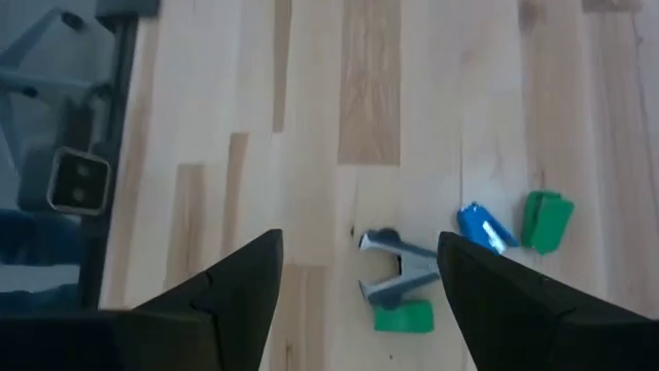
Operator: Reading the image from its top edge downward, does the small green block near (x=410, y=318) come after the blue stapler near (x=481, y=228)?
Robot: Yes
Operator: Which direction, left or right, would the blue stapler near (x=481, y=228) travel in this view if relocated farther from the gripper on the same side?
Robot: Right
